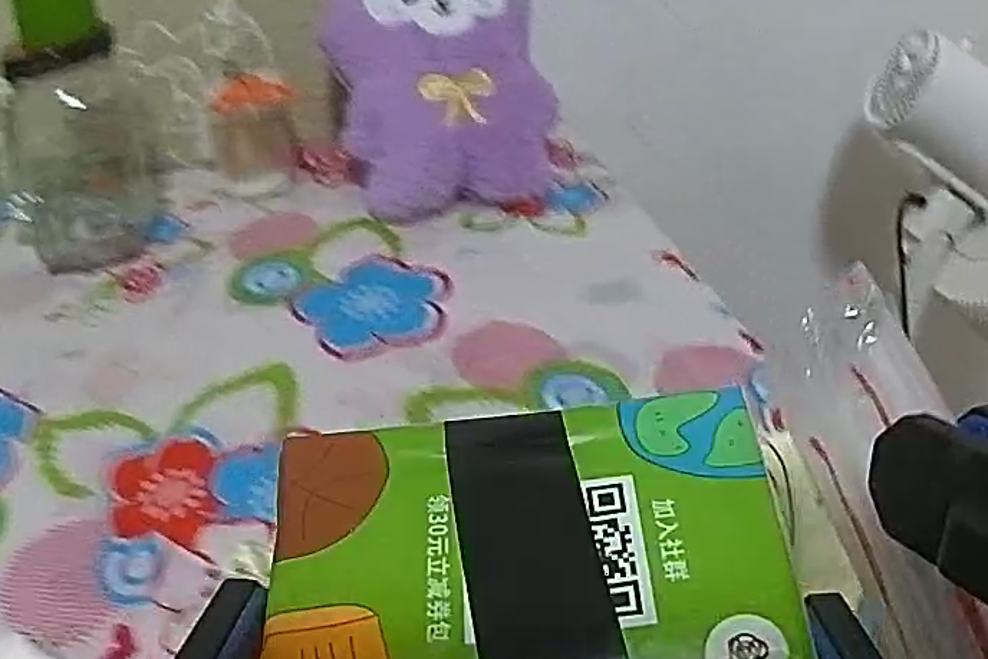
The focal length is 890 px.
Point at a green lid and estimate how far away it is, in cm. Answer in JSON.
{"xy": [53, 2], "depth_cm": 41.5}
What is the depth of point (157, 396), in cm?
39.8
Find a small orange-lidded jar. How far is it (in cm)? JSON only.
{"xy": [253, 125], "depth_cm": 53.5}
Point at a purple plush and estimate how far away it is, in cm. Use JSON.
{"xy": [447, 68], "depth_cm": 51.3}
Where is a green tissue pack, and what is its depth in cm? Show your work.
Pixel: (533, 585)
Edges: (266, 624), (790, 567)
Apparent size = √((790 - 266)² + (624 - 567)²) = 527 px
Actual size ≈ 6.8 cm
Depth = focal length × actual size / apparent size = 890 × 6.8 / 527 = 11.5 cm
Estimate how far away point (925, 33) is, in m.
0.610
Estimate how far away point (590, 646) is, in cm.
10.2
